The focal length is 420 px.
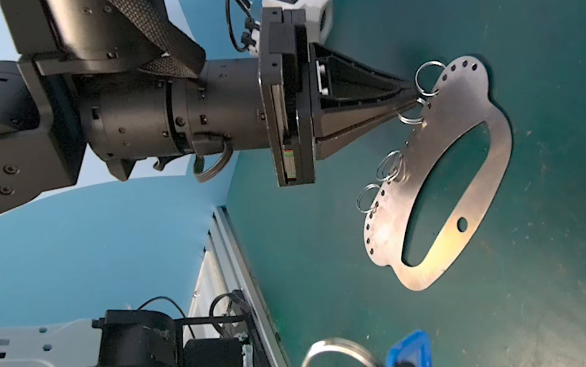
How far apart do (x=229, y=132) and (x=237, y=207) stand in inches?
15.93

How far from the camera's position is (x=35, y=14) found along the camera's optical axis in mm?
228

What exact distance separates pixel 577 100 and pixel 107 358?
40.6cm

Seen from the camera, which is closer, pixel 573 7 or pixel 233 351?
pixel 573 7

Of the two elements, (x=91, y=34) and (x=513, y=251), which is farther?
(x=91, y=34)

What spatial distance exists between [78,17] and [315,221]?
246 millimetres

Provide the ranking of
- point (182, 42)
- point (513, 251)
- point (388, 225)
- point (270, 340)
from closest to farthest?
1. point (513, 251)
2. point (182, 42)
3. point (388, 225)
4. point (270, 340)

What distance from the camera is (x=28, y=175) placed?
0.255m

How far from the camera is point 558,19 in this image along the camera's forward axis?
185 mm

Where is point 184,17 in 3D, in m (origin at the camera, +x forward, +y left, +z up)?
(0.641, 0.150, 0.229)

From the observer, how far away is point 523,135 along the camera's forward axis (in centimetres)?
19.7

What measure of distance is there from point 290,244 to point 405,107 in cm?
22.8

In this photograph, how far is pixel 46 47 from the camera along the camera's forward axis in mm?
237

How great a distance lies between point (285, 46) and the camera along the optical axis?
23.0 cm

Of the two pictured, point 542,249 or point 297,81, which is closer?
point 542,249

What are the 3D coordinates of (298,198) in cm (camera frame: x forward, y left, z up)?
(45.5, -1.0, -1.2)

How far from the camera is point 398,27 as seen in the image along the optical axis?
1.058 feet

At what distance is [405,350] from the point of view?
0.423ft

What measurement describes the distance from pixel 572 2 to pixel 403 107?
113mm

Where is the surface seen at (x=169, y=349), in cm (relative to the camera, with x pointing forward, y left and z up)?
(43.9, 10.7, -14.1)

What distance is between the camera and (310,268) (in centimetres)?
40.3

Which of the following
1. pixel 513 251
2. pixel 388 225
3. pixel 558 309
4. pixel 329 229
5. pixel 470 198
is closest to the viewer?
pixel 558 309

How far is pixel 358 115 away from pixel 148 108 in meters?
0.119
